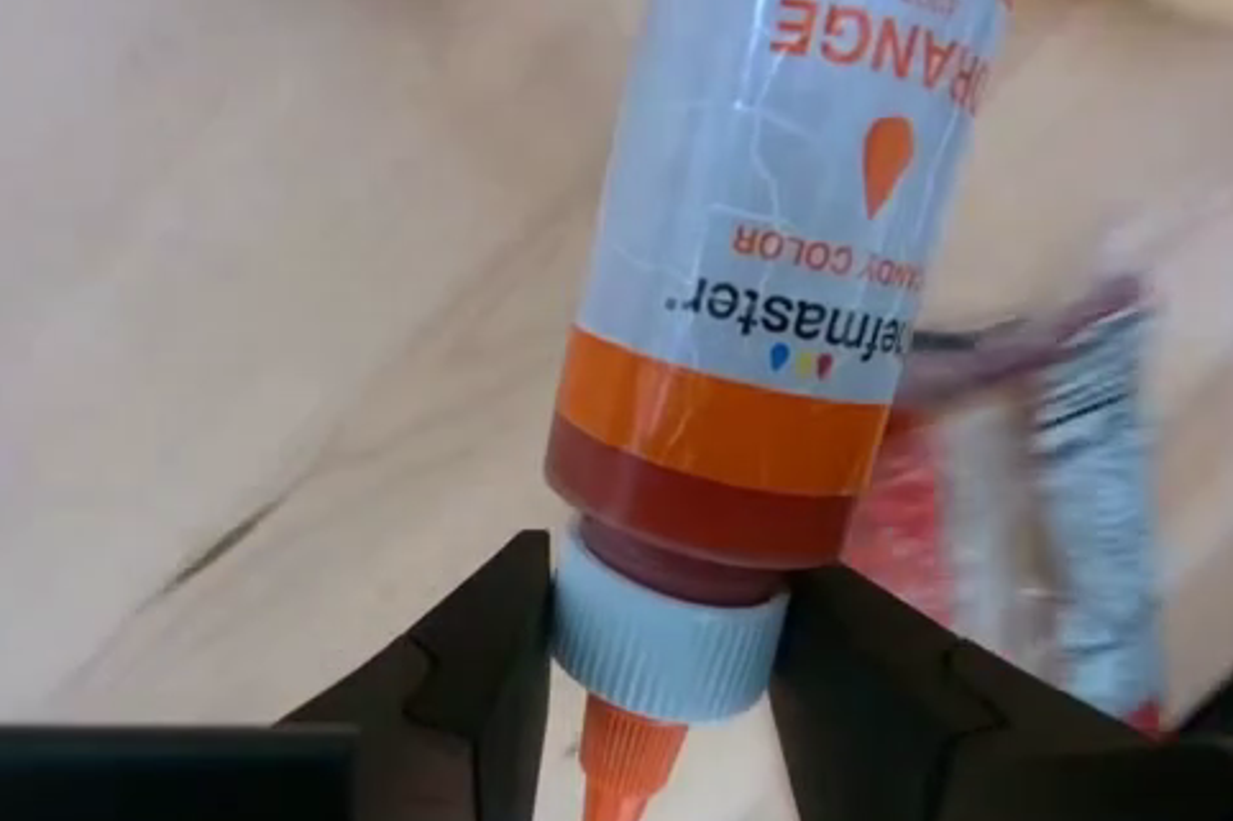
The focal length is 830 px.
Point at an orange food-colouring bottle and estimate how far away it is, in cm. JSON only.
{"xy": [812, 60], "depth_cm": 7.1}
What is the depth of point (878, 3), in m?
0.07
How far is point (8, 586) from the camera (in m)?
0.15
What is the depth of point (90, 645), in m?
0.15
